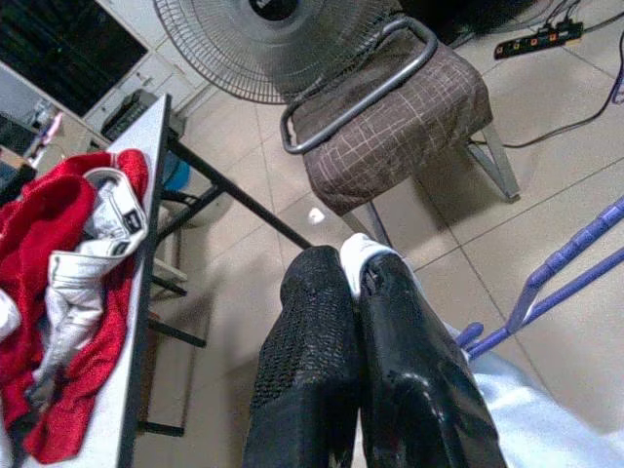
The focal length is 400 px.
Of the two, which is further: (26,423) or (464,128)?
(464,128)

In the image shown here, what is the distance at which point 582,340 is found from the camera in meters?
0.795

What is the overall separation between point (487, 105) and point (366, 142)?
26.0cm

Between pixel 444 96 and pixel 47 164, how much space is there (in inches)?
50.04

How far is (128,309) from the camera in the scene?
0.478 m

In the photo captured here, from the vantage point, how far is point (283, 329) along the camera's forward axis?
0.220 ft

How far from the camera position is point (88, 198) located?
575mm

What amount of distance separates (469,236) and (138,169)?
80.8cm

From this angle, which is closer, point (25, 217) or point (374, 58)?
point (25, 217)

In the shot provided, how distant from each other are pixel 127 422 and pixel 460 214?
946 mm

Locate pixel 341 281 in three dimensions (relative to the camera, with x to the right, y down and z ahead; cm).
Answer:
(0.5, 0.9, 7.7)

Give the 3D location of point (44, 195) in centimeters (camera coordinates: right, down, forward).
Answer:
(-38.5, -5.5, 54.7)

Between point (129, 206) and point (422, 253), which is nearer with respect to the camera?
point (129, 206)

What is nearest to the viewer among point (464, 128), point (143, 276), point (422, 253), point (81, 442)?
point (81, 442)

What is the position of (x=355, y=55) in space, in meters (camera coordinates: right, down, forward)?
(0.096, -0.463, 1.009)

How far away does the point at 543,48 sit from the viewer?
4.123 ft

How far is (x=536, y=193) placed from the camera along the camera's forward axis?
1008 mm

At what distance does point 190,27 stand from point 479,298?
0.871m

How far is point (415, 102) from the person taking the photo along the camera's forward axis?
809 millimetres

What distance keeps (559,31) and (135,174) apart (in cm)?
132.7

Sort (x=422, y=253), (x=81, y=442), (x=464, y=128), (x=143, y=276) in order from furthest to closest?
1. (x=422, y=253)
2. (x=464, y=128)
3. (x=143, y=276)
4. (x=81, y=442)

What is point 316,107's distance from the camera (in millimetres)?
1003

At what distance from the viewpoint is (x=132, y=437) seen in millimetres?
386
